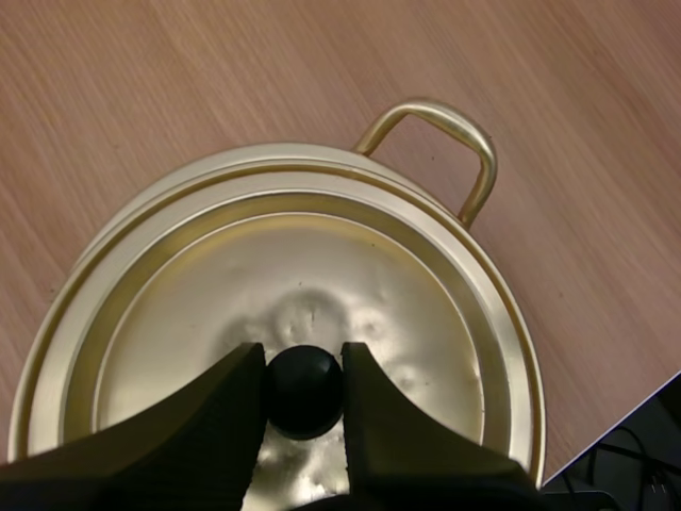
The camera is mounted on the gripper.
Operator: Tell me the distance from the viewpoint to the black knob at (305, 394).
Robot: The distance between the lens and the black knob at (305, 394) is 119mm.
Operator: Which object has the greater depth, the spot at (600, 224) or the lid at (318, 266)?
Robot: Out of the spot at (600, 224) and the lid at (318, 266), the one further from the camera is the spot at (600, 224).
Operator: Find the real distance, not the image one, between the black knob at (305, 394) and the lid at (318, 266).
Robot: From the black knob at (305, 394) to the lid at (318, 266) it is 52mm.
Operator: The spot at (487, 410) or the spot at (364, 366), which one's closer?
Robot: Out of the spot at (364, 366) and the spot at (487, 410), closest to the camera is the spot at (364, 366).
